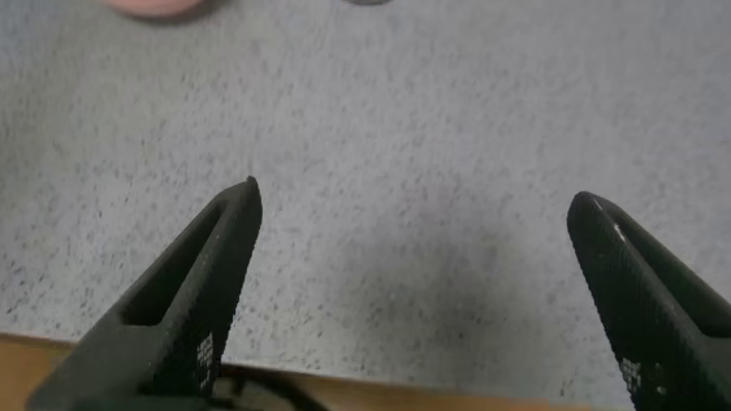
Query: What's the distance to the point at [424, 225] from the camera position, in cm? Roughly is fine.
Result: Around 32 cm.
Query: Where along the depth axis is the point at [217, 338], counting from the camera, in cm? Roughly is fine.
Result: Around 9 cm.
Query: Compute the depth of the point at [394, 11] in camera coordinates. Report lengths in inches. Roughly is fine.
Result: Around 16 in.
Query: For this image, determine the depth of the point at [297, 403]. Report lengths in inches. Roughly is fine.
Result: Around 11 in.
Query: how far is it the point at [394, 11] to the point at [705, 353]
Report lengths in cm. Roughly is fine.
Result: Around 40 cm.
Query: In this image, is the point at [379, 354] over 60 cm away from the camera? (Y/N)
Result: N.
